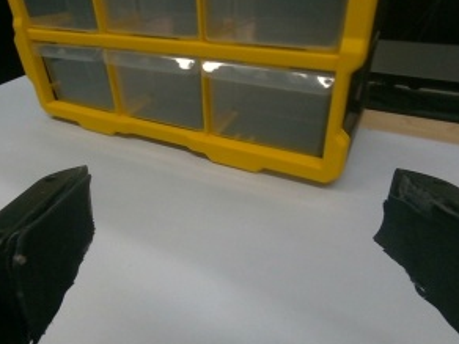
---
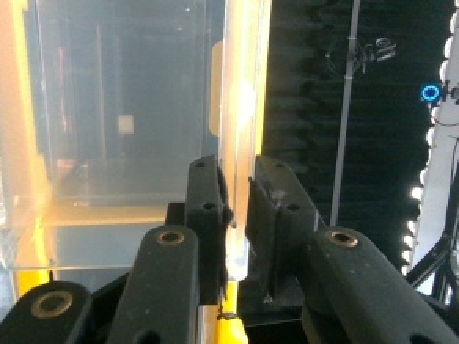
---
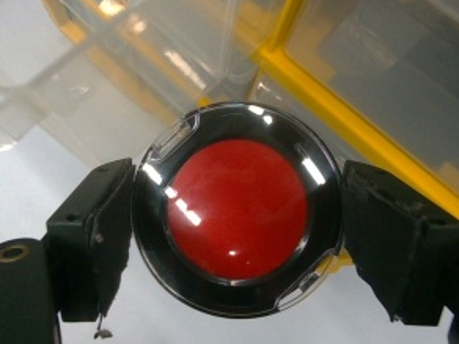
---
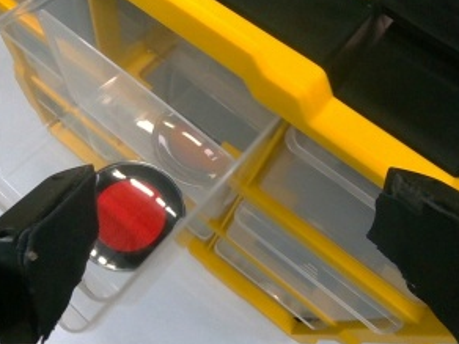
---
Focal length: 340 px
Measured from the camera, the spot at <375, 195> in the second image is 2.591m away.
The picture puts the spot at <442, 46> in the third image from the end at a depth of 2.470m.
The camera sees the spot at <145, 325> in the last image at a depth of 0.360m.
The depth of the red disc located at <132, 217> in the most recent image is 0.180m.
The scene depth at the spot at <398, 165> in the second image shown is 2.594m.
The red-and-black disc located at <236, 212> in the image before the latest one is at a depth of 0.087m.
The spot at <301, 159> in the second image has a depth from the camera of 2.365m.
